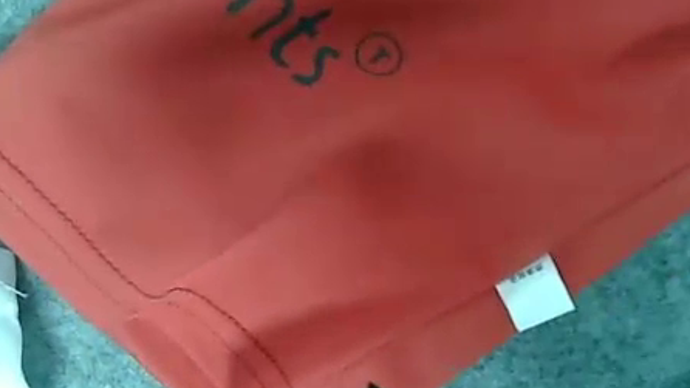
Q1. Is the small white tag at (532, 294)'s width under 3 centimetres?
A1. Yes.

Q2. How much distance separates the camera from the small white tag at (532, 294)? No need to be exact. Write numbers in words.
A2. Nineteen centimetres.

